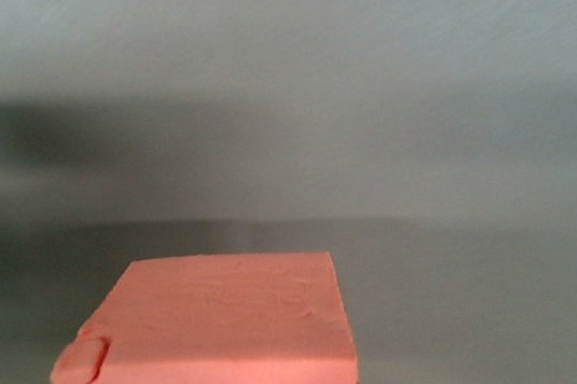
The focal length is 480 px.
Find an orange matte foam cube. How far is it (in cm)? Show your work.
Pixel: (209, 370)
Endpoints: (54, 368), (355, 368)
Apparent size = 355 - 54 = 301 px
Physical size ≈ 6.0 cm
Distance = focal length * physical size / apparent size = 480 * 6.0 / 301 = 9.6 cm
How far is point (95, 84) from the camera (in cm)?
20.6
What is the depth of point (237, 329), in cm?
10.5
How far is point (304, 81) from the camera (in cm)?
20.2
